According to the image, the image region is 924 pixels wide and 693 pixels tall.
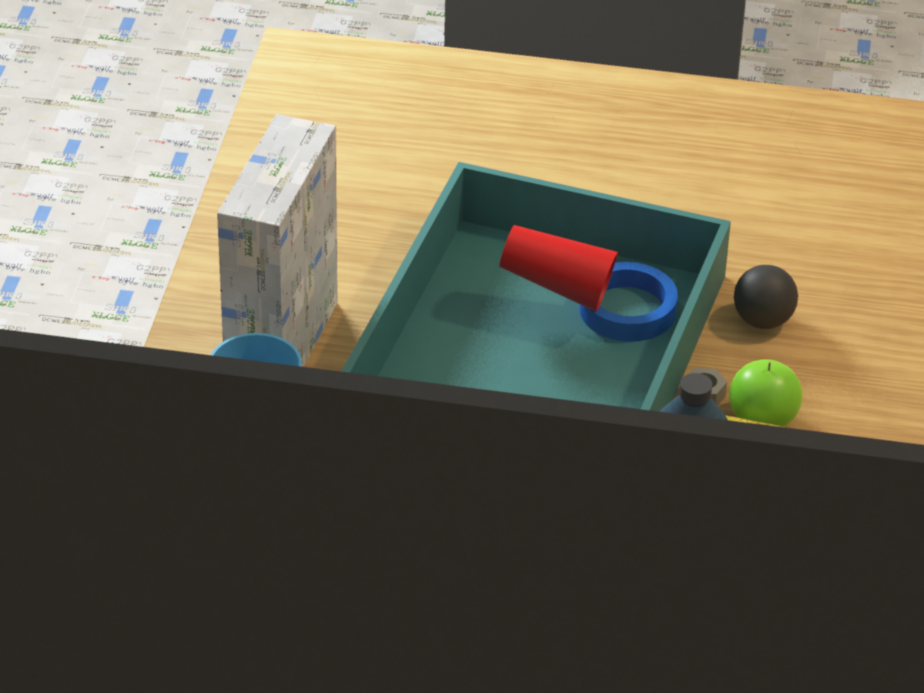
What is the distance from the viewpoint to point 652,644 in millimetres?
2369

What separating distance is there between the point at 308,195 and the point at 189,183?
1.74m

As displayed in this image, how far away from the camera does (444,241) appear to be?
3.12 meters

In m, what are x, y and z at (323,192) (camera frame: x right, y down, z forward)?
(-0.138, -0.154, 2.929)

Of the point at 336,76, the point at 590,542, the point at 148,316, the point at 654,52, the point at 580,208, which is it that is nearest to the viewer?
the point at 590,542

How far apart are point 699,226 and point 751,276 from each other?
9.1 cm

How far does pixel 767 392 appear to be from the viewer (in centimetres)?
289.2

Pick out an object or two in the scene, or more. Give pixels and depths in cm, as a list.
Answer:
- box (282,236): 281.9 cm
- ball (765,296): 301.1 cm

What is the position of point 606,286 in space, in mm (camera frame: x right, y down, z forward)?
(149, -62, 3046)

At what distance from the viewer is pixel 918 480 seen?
2208 mm

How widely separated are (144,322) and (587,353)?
4.752ft

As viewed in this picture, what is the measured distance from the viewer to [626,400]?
2.96 meters

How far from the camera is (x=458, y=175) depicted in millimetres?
3122

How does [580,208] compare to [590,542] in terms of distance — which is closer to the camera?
[590,542]

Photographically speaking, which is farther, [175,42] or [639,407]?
[175,42]

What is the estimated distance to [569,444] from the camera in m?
2.24

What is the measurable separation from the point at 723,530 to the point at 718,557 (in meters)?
0.03

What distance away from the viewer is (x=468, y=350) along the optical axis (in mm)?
3017
